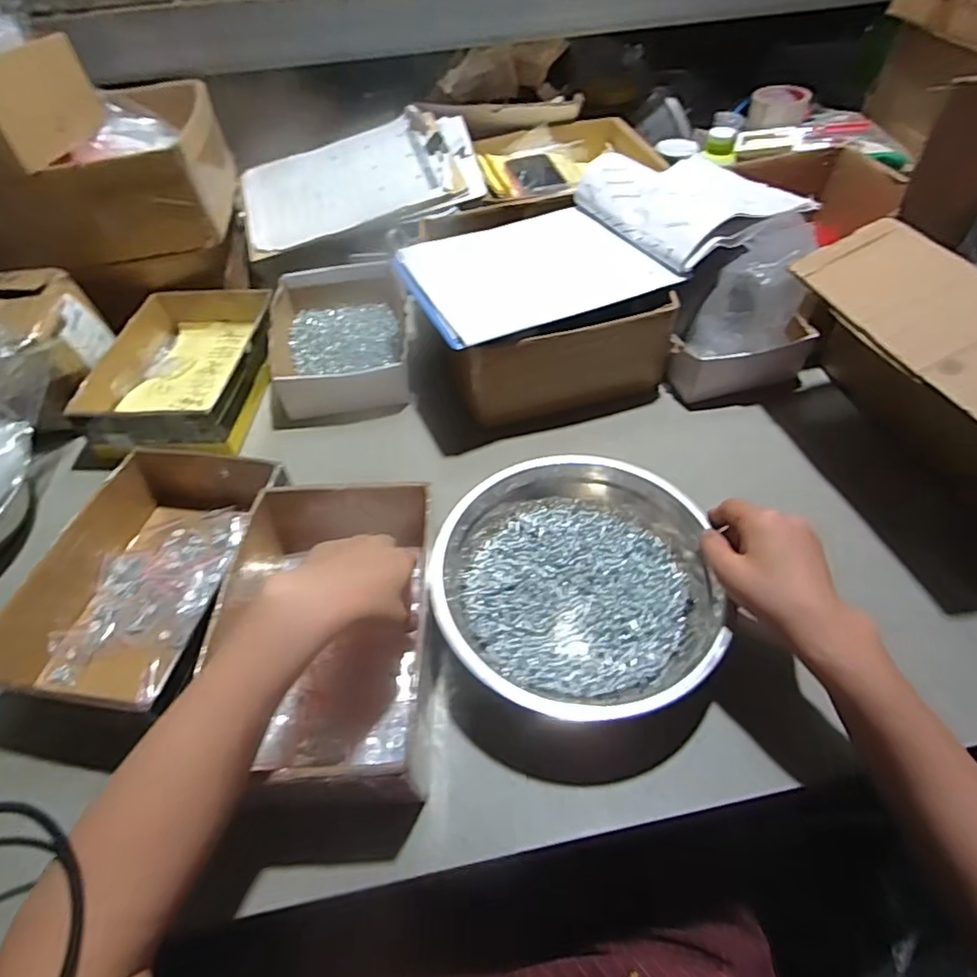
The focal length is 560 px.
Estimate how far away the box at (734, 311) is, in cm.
67.0
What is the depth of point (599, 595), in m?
0.47
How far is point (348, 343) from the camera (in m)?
0.74
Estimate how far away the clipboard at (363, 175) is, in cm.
84.9
